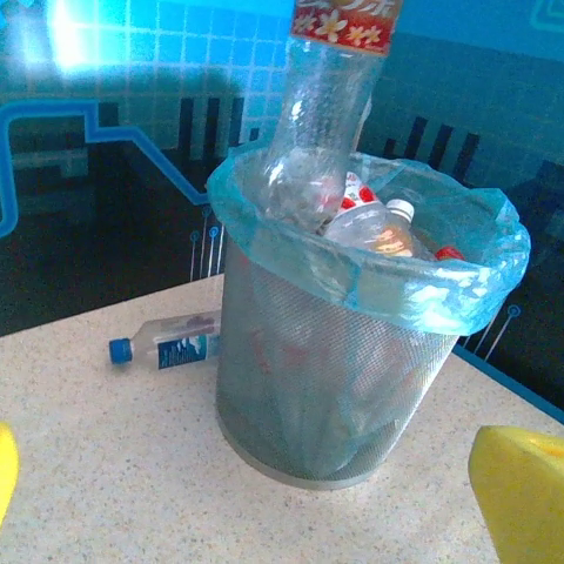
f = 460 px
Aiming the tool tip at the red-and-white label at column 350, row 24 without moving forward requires 6 centimetres to the right and 9 centimetres up.
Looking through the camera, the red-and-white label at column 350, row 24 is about 26 centimetres away.
